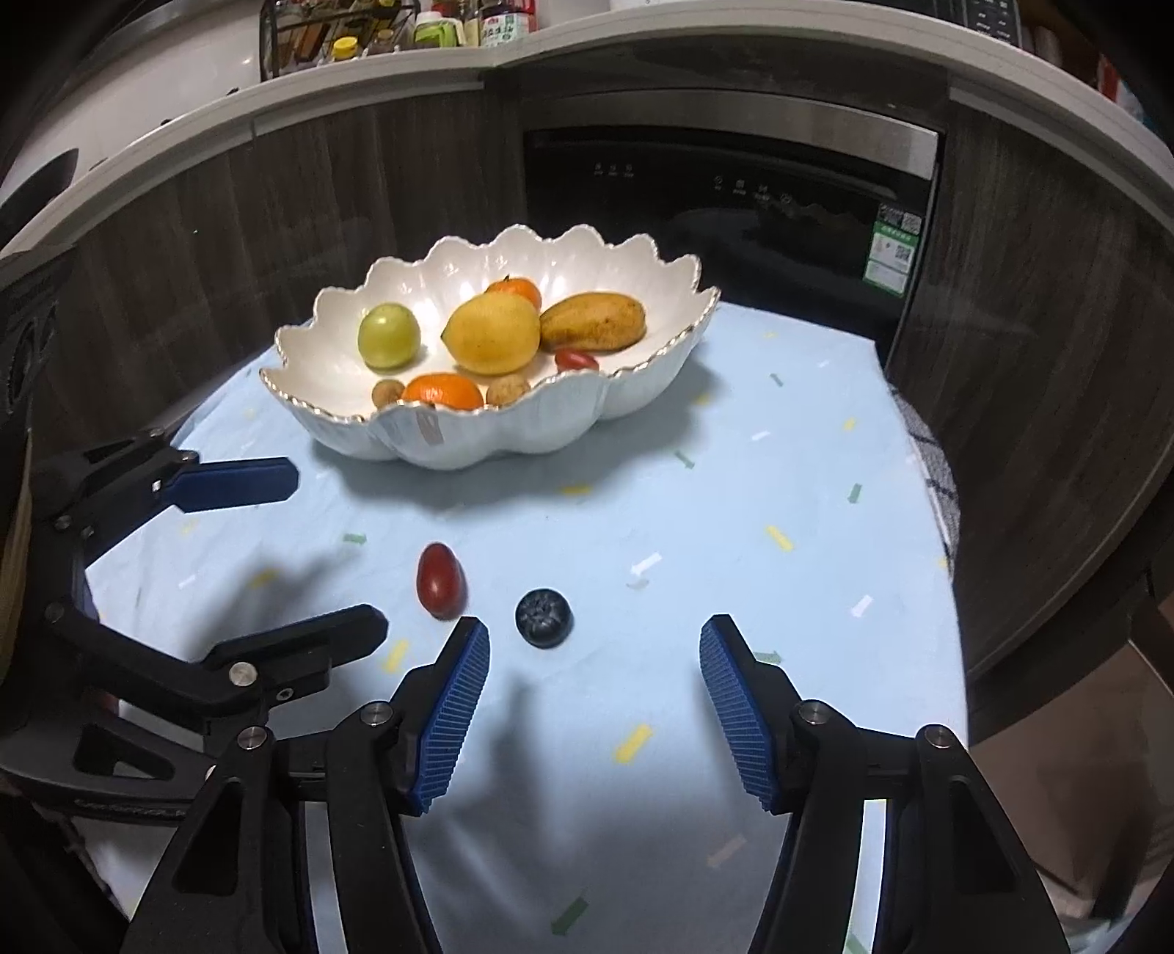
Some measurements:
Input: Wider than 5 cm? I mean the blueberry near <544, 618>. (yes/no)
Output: no
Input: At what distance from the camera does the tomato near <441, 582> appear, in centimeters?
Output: 16.9 cm
